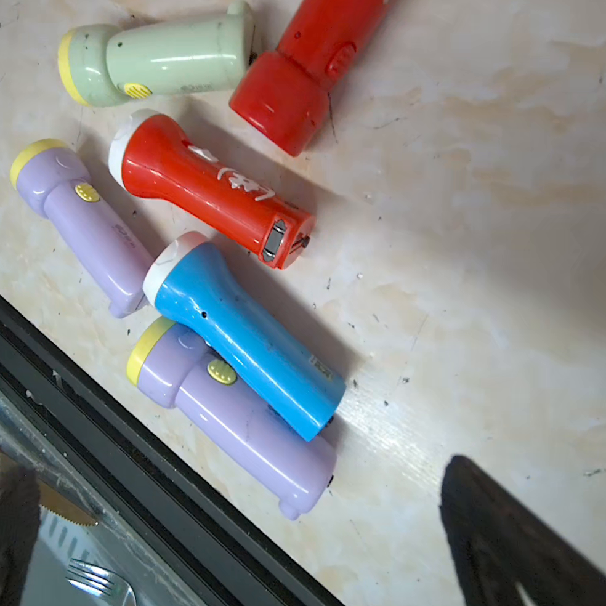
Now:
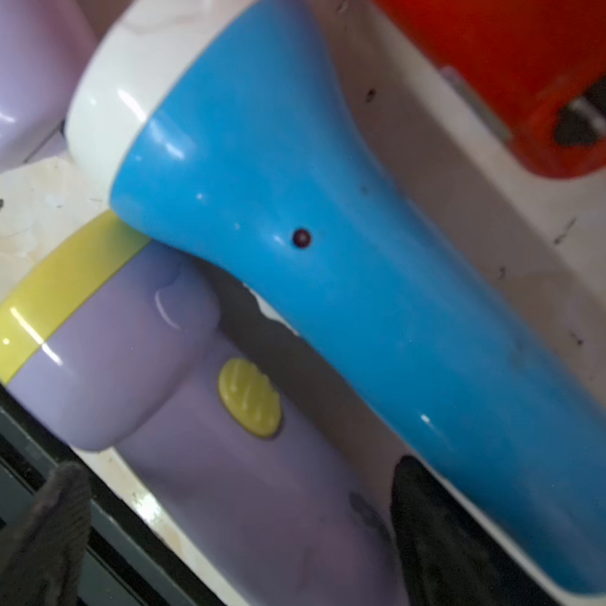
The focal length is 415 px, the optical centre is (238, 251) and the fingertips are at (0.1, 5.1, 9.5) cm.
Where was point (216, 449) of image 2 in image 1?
[210, 391]
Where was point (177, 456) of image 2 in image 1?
[195, 397]
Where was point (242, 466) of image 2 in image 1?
[220, 396]
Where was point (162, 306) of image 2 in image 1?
[182, 342]
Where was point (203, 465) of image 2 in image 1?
[206, 398]
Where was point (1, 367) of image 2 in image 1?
[132, 377]
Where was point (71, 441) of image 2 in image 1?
[159, 404]
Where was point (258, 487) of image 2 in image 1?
[226, 402]
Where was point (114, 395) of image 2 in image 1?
[168, 378]
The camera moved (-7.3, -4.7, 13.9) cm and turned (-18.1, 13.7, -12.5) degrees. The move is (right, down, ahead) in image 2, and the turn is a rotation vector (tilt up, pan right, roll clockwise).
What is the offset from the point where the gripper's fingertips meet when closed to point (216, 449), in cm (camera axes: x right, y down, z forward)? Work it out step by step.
In image 1: (210, 391)
Lens distortion: small
With the camera's turn undone = (210, 391) rotated by (18.1, -13.7, 12.5) degrees = (95, 239)
Parallax in y = 239 − 449 = -210 px
Pixels from centre = 239 − 251 = -12 px
Depth = (focal length × move down − pixels from centre × move ahead) ÷ parallax = (415 × (-4.7) − (-12) × 13.9) ÷ (-210) = (-1950.5 − (-166.8)) ÷ (-210) = -1783.7 ÷ (-210) = 8.5 cm
Right of the camera ≈ -0.5 cm
Down from the camera ≈ 3.8 cm
Offset = (right, down, depth) − fingertips = (-0.5, 3.8, 8.5) − (0.1, 5.1, 9.5) = (-0.6, -1.3, -1.0) cm
Between the fingers? maybe
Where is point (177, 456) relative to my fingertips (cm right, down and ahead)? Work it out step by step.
In image 1: (195, 397)
Lens distortion: small
With the camera's turn undone = (195, 397) rotated by (18.1, -13.7, 12.5) degrees = (78, 242)
Parallax in y = 242 − 456 = -214 px
Pixels from centre = 242 − 251 = -9 px
Depth = (focal length × move down − pixels from centre × move ahead) ÷ parallax = (415 × (-4.7) − (-9) × 13.9) ÷ (-214) = (-1950.5 − (-125.1)) ÷ (-214) = -1825.4 ÷ (-214) = 8.5 cm
Right of the camera ≈ -1.3 cm
Down from the camera ≈ 3.9 cm
Offset = (right, down, depth) − fingertips = (-1.3, 3.9, 8.5) − (0.1, 5.1, 9.5) = (-1.4, -1.2, -1.0) cm
Between the fingers? maybe
